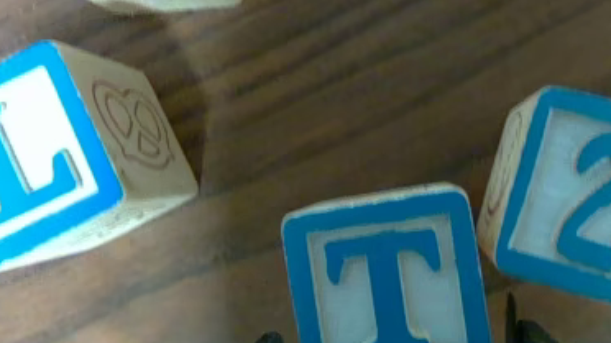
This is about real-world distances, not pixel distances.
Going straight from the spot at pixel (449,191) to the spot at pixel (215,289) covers 0.06 metres.
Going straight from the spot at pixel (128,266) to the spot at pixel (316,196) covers 0.04 metres.
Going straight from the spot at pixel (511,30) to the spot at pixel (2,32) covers 0.11 metres.
